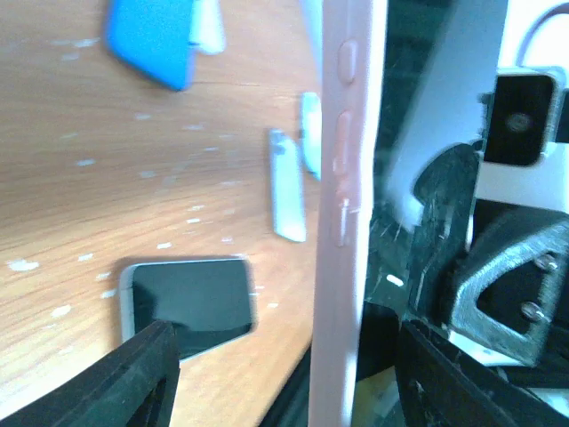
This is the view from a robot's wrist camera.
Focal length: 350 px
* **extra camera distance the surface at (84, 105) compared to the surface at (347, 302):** 0.146 metres
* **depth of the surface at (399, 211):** 0.099 metres
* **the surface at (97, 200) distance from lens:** 0.222 metres
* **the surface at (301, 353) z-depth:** 0.420 metres
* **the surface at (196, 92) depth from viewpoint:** 0.339 metres
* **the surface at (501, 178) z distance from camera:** 0.165 metres
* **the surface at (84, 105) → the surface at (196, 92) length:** 0.131 metres
